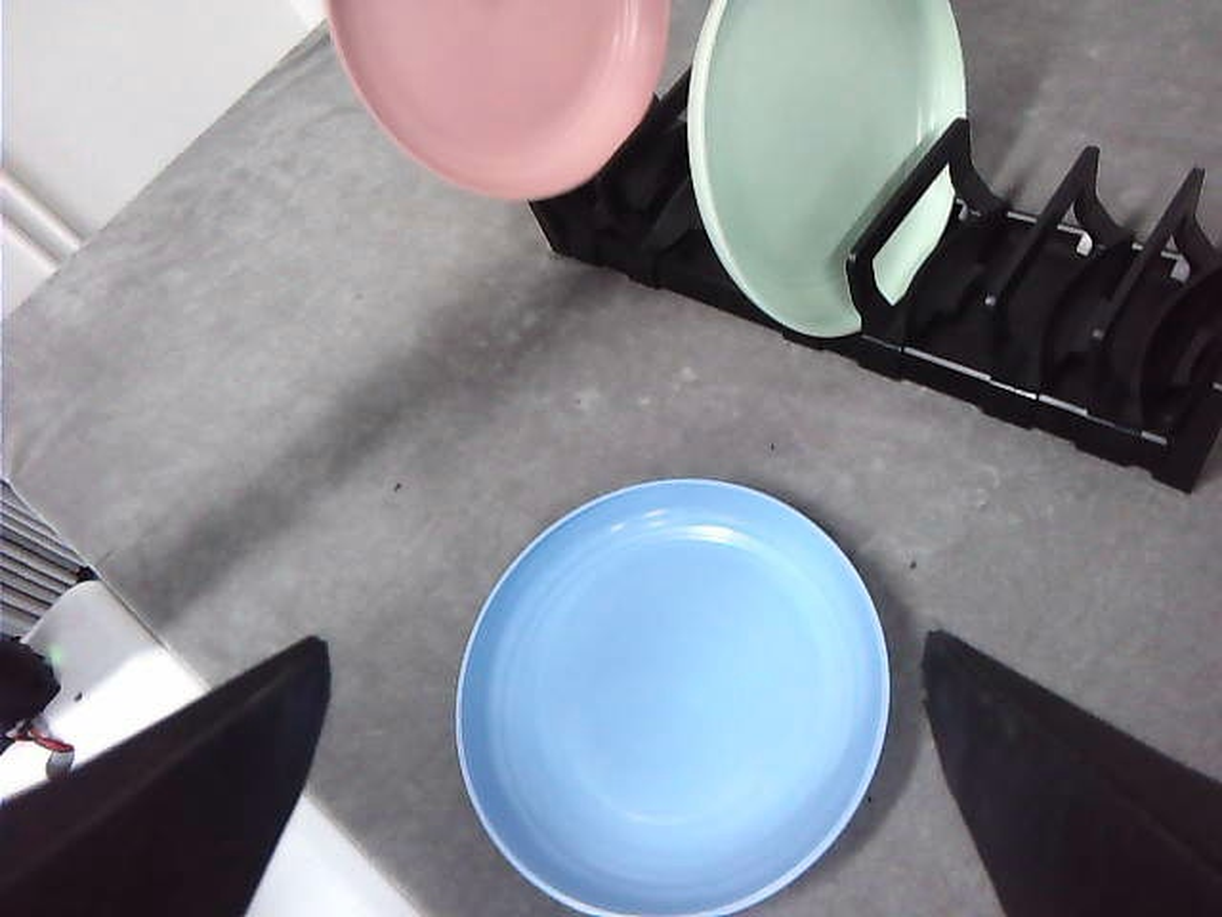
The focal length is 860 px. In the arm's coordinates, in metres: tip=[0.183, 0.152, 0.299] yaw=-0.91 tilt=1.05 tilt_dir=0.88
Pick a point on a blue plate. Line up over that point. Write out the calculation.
Blue plate: pixel (673, 694)
Where the gripper would land: below the picture
Offset right in the picture ≈ -0.070 m
Offset up in the picture ≈ 0.097 m
Picture right, in the arm's axes = (cos(yaw), sin(yaw)) = (cos(-0.91), sin(-0.91)) = (0.614, -0.790)
Picture up, in the arm's axes = (-sin(yaw), cos(yaw)) = (0.790, 0.614)
Move = offset right × picture right + offset up × picture up = -0.070 × (0.614, -0.790) + 0.097 × (0.790, 0.614) = (0.034, 0.115) m
Goal = tip + move = (0.183, 0.152) + (0.034, 0.115) = (0.217, 0.267) m
Distance to move = √(0.034² + 0.115²) = 0.120 m
Already lined up (within 0.02 m)? 0.120 ≥ 0.02, so no
